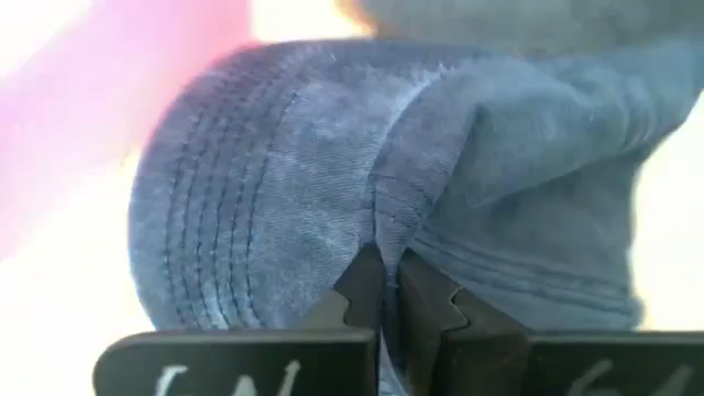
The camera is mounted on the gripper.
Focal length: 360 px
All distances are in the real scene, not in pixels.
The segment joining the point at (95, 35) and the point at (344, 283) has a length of 165 millimeters.
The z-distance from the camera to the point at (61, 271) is 139 millimeters.
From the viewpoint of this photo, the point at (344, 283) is 79 millimeters away.
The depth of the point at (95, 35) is 156 millimeters.
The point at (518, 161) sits 124 millimeters from the camera.
